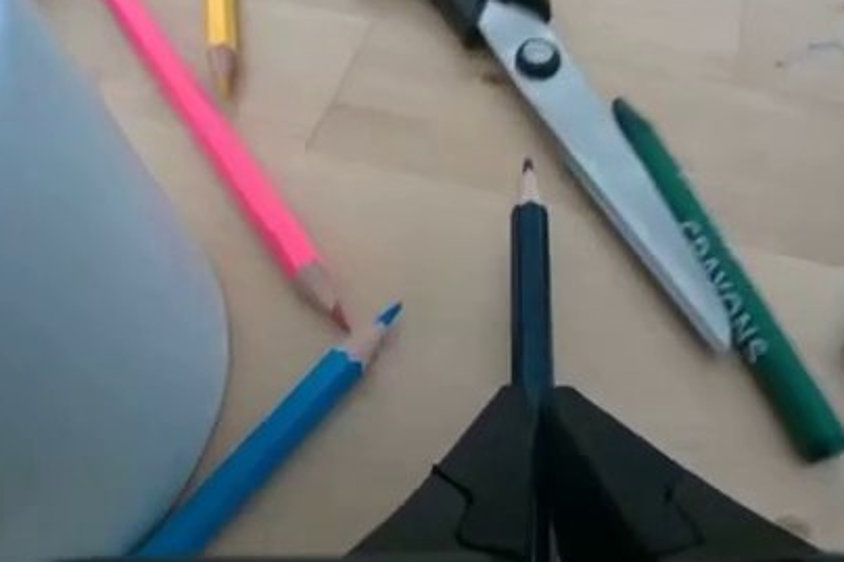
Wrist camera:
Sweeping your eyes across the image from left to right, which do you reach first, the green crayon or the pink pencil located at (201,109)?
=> the pink pencil
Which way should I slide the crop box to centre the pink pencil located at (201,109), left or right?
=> left
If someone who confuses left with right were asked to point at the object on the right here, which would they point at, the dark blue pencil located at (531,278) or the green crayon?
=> the dark blue pencil
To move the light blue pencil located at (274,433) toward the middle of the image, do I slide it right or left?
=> right
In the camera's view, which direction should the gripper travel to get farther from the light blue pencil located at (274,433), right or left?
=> right
